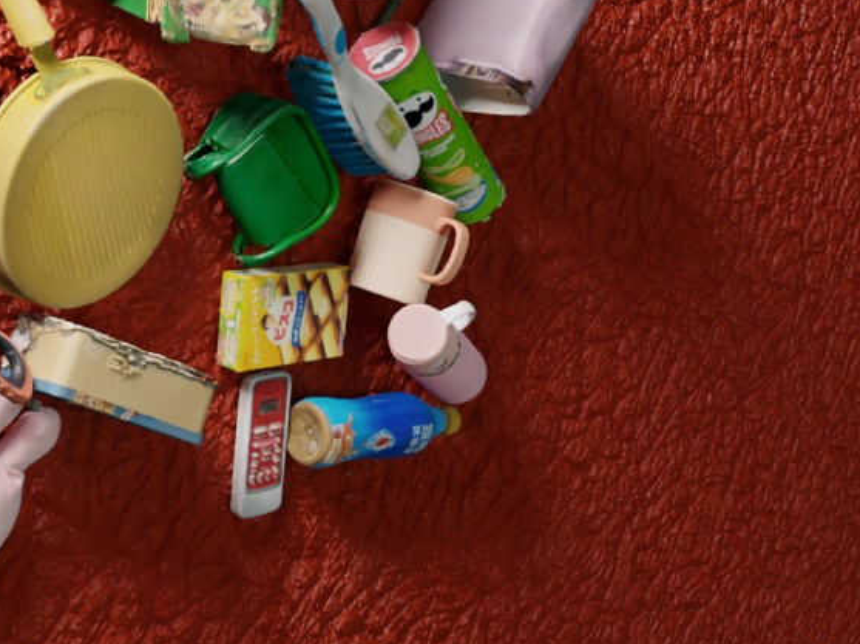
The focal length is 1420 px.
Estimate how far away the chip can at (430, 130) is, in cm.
135.7
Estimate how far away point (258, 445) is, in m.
1.303
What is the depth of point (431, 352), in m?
1.342
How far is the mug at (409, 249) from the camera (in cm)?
134.6
